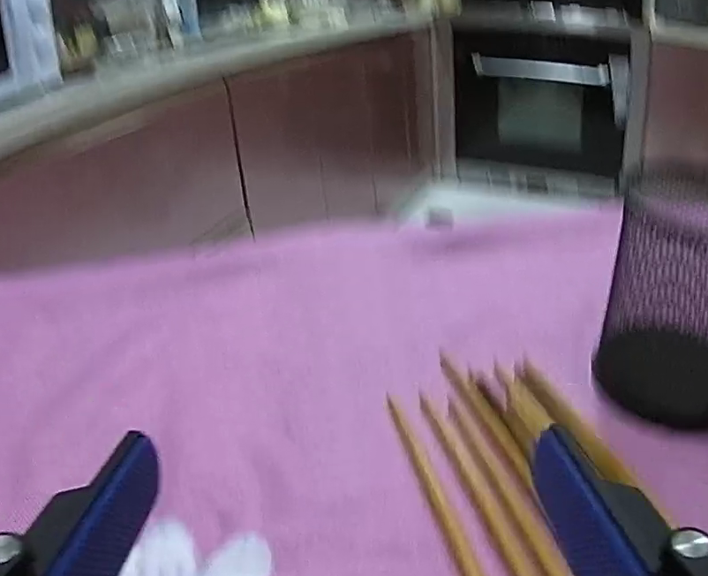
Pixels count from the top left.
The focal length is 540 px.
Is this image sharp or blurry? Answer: It is blurry, with the background especially smeared.
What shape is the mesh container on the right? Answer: It is roughly cylindrical, like a round cup.
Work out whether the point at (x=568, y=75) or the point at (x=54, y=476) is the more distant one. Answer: the point at (x=568, y=75)
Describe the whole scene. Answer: A group of thin, pointed wooden sticks lies on a pink cloth, with a dark mesh container to their right. Two blue and black gripper fingers show at the lower corners. Behind is a kitchen with reddish-brown cabinets, a cluttered countertop and a built-in oven.
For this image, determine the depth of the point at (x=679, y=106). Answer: 176.3 centimetres
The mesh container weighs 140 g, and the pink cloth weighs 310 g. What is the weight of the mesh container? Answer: 140 g
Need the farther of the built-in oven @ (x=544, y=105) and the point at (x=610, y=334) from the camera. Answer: the built-in oven @ (x=544, y=105)
